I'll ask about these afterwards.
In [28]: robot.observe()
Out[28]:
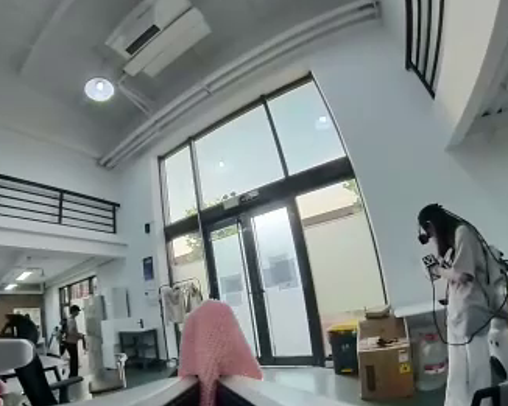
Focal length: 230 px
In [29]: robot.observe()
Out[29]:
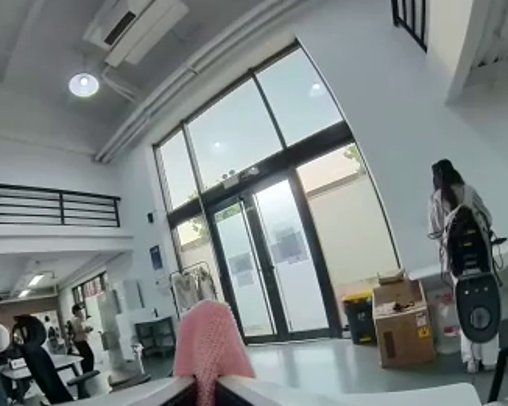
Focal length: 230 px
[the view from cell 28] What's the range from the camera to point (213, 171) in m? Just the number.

4.27

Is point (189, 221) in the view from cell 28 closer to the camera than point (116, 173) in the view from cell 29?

Yes

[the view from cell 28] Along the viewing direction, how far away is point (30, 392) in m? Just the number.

0.53

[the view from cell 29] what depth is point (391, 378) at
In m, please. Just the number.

1.44

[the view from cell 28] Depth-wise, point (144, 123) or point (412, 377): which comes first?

point (412, 377)

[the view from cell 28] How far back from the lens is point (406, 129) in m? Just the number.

2.81

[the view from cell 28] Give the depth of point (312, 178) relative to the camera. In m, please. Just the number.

3.41

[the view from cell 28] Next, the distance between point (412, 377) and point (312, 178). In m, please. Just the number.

2.62

